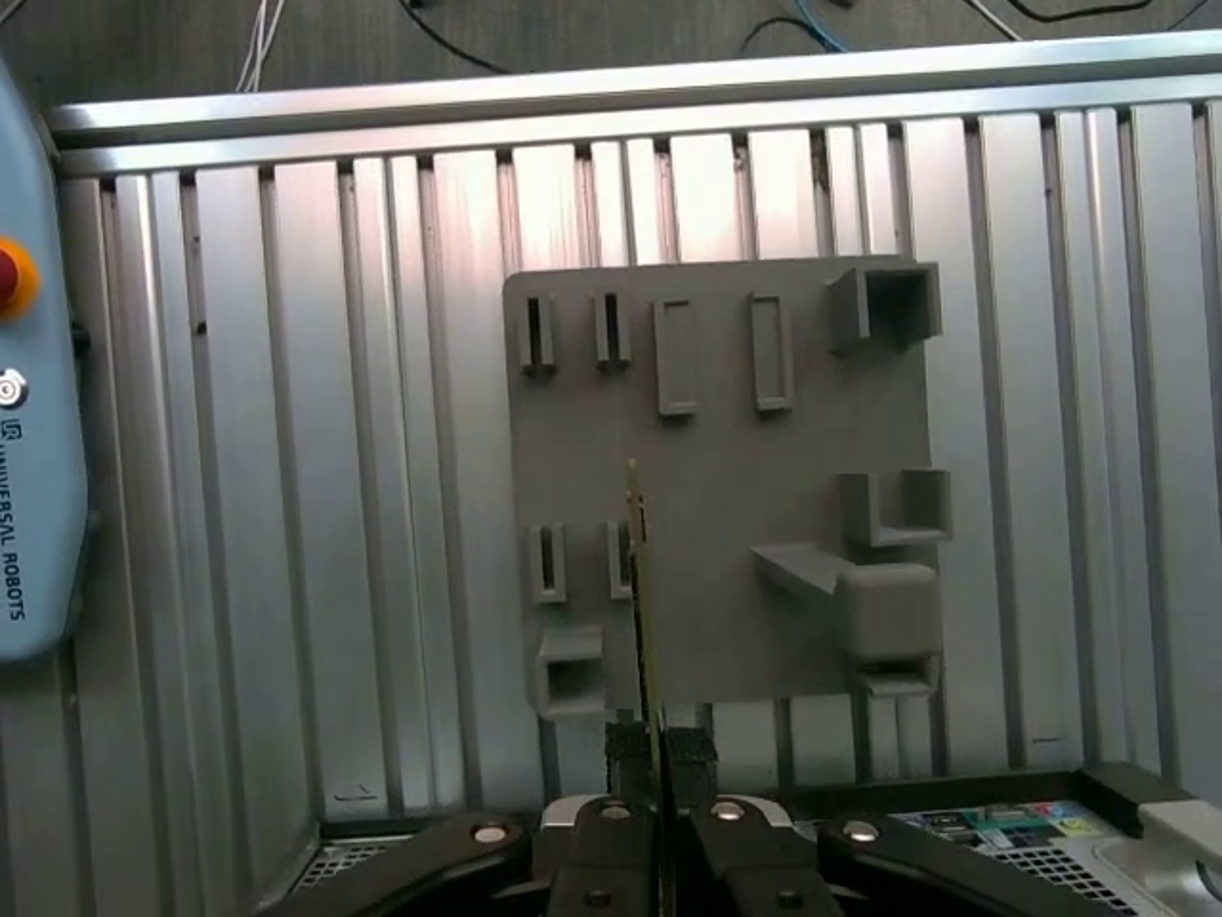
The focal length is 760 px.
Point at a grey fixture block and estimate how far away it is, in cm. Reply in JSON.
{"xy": [913, 495], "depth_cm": 36.1}
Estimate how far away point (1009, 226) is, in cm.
38.3
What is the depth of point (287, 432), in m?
0.381
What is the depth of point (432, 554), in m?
0.378
